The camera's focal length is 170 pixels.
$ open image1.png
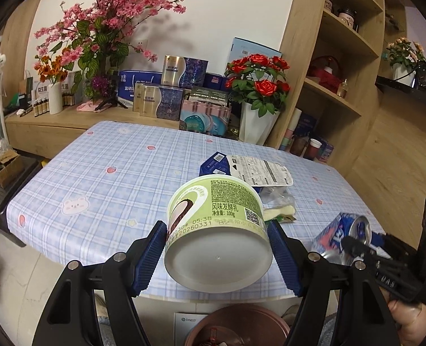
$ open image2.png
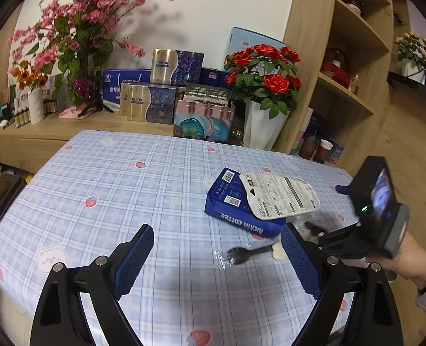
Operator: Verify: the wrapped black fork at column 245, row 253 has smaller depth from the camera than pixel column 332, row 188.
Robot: Yes.
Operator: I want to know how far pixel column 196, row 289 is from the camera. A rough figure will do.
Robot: Approximately 200 mm.
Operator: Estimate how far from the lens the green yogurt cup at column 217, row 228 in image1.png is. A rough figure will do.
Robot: Approximately 88 mm.
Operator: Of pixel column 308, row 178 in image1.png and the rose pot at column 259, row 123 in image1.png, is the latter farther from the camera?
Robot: Yes.
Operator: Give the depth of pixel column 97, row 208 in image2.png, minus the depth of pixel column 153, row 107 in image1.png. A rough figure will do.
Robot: -532 mm.
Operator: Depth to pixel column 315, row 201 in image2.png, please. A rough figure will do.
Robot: Approximately 315 mm.
